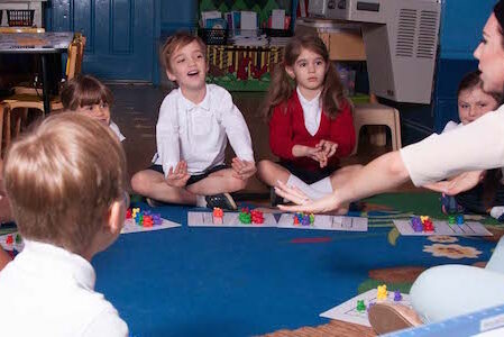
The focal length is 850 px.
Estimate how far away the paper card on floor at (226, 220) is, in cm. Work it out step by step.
Opposite edges: (186, 219), (276, 219)
Physical size ≈ 31.1 cm
Size in pixels = 276 - 186 = 90 px
Depth = focal length × physical size / size in pixels = 850 × 31.1 / 90 = 293.7 cm
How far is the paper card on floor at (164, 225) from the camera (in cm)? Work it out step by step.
Opposite edges: (121, 231), (181, 224)
Physical size ≈ 20.3 cm
Size in pixels = √((181 - 121)² + (231 - 224)²) = 60 px
Depth = focal length × physical size / size in pixels = 850 × 20.3 / 60 = 287.6 cm
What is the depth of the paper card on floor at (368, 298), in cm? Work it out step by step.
Opposite edges: (319, 315), (408, 295)
Physical size ≈ 22.8 cm
Size in pixels = √((408 - 319)² + (315 - 295)²) = 91 px
Depth = focal length × physical size / size in pixels = 850 × 22.8 / 91 = 213.0 cm
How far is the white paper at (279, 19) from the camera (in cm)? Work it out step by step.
Opposite edges: (278, 8), (278, 29)
Physical size ≈ 17.8 cm
Size in pixels = 29 - 8 = 21 px
Depth = focal length × physical size / size in pixels = 850 × 17.8 / 21 = 720.5 cm
